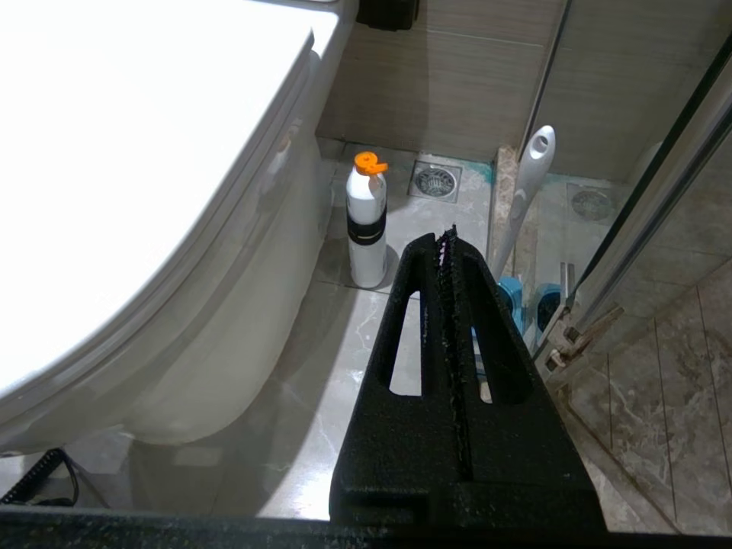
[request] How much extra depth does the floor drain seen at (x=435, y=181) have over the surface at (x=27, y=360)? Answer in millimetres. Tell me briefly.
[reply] Close to 610 mm.
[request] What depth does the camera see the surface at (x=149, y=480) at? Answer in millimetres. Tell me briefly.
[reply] Close to 686 mm.
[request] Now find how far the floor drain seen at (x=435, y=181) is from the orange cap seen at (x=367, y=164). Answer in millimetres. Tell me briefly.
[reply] My estimate is 357 mm.
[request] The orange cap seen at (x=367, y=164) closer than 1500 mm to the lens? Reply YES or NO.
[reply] YES.
